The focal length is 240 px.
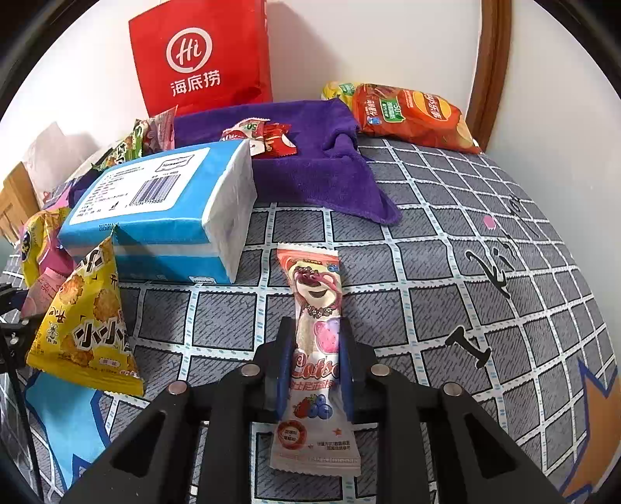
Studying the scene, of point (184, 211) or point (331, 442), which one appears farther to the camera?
point (184, 211)

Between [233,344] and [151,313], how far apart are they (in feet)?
0.202

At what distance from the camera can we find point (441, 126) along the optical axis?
259mm

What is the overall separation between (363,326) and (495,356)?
0.086 meters

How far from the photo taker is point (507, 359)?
0.332 ft

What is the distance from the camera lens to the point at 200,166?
0.403 feet

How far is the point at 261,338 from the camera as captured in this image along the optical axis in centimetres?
12.1

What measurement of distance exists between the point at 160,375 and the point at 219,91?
15.53 inches

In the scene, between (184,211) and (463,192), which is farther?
(463,192)

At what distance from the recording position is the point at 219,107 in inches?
12.31

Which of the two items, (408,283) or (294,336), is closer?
(294,336)

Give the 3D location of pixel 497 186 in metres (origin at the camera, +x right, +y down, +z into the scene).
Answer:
(0.237, -0.100, 0.231)

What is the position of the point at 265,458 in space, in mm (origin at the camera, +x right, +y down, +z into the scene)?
(-22, 86, 78)

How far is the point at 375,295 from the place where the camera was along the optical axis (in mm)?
136

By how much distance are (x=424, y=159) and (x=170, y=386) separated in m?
0.312

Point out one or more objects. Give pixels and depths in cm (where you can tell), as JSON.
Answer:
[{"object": "bed cloth", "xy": [466, 271], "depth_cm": 14.4}, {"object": "yellow triangular snack bag", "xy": [87, 322]}, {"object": "red paper bag", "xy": [202, 58]}, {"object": "blue tissue pack", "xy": [163, 217], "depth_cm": 9.9}, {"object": "orange crisp bag", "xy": [411, 116], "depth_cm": 25.8}, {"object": "purple towel", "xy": [311, 163], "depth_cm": 16.8}]

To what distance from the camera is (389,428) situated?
51mm

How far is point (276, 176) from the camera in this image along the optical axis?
0.174 metres
